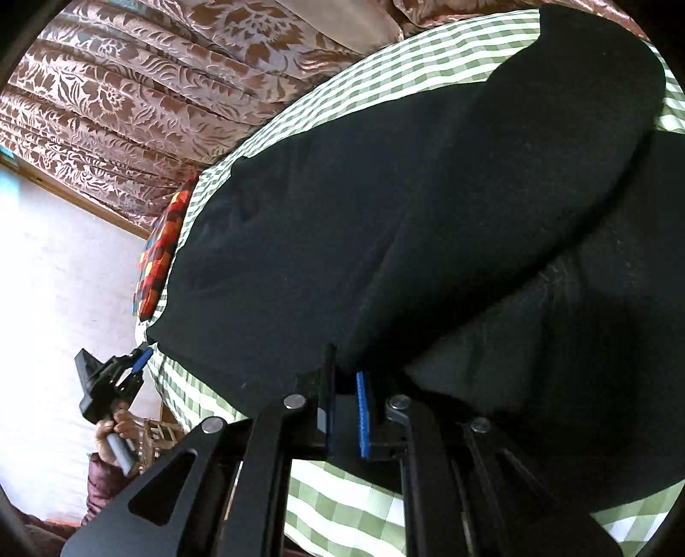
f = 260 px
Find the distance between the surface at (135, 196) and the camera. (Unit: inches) 27.7 in
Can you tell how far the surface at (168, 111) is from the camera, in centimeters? 38.2 cm
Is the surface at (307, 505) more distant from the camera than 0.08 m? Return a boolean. true
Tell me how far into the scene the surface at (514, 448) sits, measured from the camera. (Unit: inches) 2.0 in
